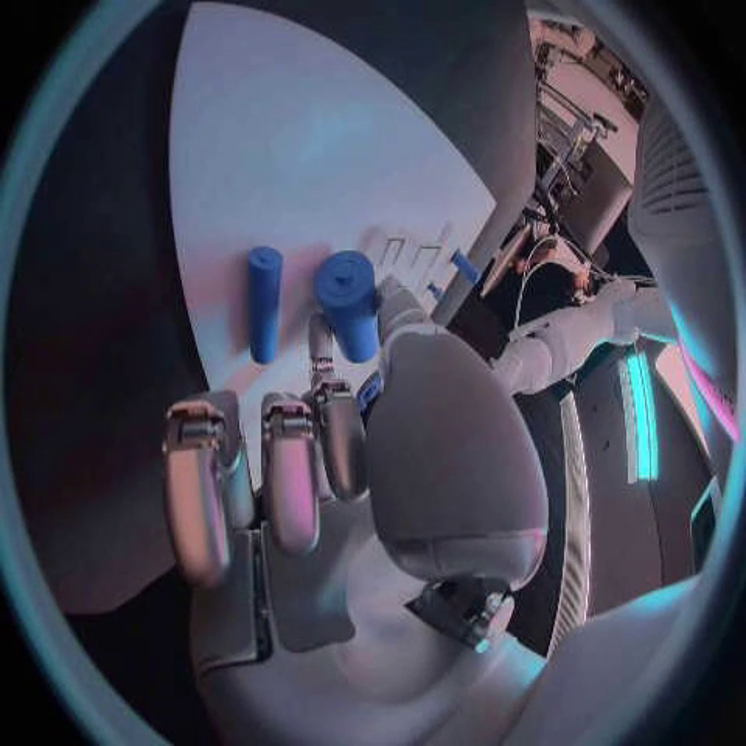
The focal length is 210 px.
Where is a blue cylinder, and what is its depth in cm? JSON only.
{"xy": [264, 264], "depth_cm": 7.2}
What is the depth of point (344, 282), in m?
0.11
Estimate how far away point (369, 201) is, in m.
0.11
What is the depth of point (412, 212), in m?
0.14
